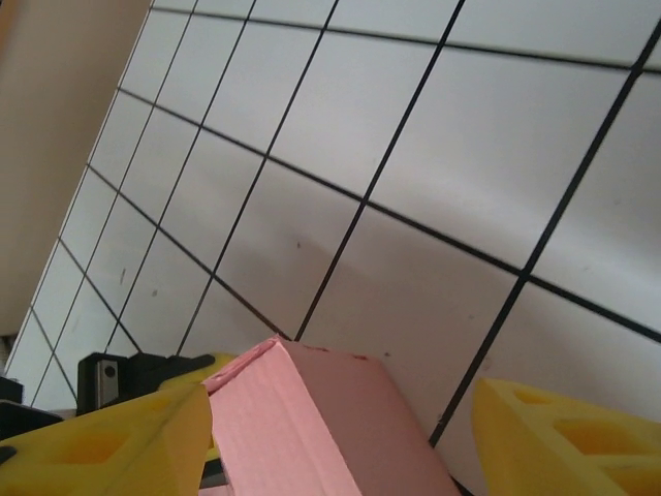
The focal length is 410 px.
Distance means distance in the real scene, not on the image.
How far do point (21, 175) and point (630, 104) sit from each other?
62.3cm

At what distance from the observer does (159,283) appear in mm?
360

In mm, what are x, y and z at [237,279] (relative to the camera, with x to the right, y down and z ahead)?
(-69, 20, 301)

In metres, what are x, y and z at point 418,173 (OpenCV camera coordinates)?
(0.050, -0.044, 0.228)

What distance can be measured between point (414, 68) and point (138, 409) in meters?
0.233

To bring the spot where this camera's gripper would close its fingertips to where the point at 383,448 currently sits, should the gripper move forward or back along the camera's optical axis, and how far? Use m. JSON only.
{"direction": "forward", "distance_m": 0.055}

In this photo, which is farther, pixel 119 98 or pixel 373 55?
pixel 119 98

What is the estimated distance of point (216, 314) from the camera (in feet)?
1.009

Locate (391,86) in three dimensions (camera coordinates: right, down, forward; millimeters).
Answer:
(38, -102, 250)

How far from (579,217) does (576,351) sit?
0.058 meters

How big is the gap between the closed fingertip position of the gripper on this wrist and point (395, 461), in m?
0.072

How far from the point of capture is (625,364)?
159mm

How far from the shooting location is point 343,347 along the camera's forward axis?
0.236 meters

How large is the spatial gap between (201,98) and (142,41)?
17.5 centimetres

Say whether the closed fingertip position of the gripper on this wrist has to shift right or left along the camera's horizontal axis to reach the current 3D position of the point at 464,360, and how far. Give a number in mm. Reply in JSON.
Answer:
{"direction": "right", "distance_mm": 62}

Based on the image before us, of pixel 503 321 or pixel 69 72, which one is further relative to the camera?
pixel 69 72

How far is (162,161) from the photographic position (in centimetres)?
39.5

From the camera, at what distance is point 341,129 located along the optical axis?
26.7 cm

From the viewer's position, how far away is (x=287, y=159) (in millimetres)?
292

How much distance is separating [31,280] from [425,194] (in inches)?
23.06

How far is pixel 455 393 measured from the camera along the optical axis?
19.5cm

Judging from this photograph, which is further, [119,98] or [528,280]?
[119,98]

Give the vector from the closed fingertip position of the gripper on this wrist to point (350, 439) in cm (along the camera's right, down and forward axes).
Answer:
(0.5, 2.6, 3.8)

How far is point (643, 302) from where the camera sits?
159 millimetres

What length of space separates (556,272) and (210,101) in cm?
31.3

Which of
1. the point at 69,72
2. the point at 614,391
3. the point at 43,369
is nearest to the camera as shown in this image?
the point at 614,391

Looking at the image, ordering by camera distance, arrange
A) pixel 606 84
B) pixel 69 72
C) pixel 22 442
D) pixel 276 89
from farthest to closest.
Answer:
1. pixel 69 72
2. pixel 276 89
3. pixel 606 84
4. pixel 22 442
